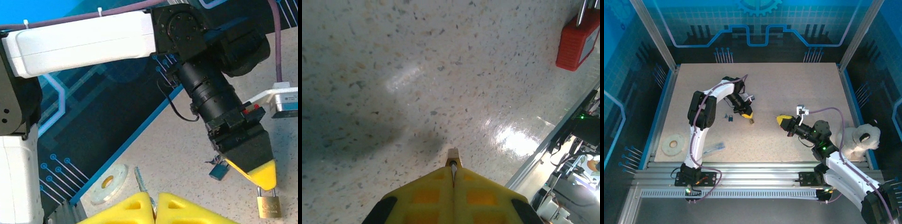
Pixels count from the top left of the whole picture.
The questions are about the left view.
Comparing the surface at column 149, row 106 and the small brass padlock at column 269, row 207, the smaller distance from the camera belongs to the small brass padlock at column 269, row 207.
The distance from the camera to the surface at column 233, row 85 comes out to 61.9 cm.
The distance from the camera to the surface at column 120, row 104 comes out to 82.4 cm.
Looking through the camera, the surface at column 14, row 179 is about 35.2 cm away.
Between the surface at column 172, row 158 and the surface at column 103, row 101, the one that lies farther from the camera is the surface at column 103, row 101.
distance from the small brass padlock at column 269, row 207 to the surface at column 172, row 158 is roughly 28.1 cm
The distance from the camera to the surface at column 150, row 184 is 52.9 cm.
